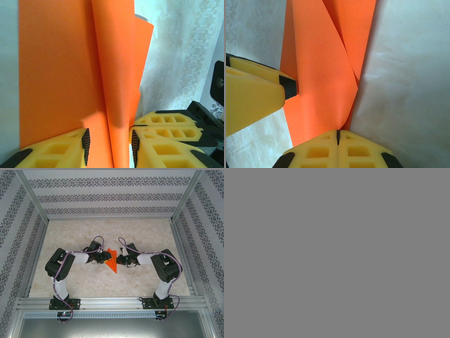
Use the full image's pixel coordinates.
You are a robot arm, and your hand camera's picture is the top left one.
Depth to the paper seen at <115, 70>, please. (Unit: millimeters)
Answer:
The depth is 82 millimeters.
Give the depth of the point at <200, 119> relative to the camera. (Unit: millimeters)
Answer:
Roughly 145 millimeters.
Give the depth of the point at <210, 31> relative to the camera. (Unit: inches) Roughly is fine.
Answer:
I'd say 13 inches.
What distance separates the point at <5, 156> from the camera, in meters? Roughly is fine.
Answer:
0.06 meters, roughly.
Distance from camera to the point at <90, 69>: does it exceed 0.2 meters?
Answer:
no
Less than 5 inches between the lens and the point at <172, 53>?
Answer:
no
